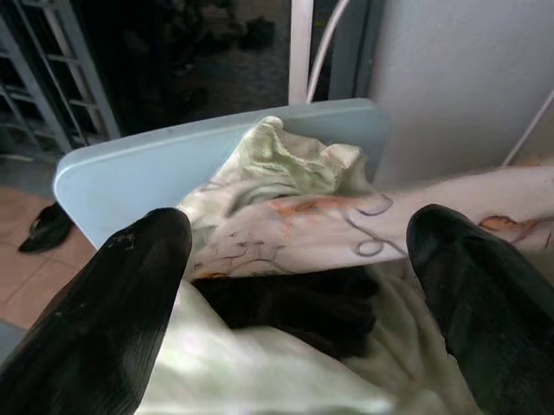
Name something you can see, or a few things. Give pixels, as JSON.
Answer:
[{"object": "dark garment", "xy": [294, 303]}]

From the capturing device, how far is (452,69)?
68.6 cm

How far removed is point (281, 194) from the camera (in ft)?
1.047

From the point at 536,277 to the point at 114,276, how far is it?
3.12 inches

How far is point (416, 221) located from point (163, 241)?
6.9 cm

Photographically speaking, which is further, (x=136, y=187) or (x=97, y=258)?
(x=136, y=187)

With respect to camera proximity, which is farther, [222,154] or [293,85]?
[293,85]

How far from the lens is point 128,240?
0.245ft

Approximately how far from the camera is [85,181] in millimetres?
343

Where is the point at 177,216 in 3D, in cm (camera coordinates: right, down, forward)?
(-2.9, 0.3, 9.7)

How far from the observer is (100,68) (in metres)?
0.946

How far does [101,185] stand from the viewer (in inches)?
13.74

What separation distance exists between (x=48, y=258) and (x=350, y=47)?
96.0 cm

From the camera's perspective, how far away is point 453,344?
0.080 metres

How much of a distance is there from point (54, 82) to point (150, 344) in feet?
3.820

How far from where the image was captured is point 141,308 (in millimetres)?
70

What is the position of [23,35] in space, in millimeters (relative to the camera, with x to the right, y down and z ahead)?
(-673, -452, 917)

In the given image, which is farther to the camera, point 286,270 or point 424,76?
point 424,76
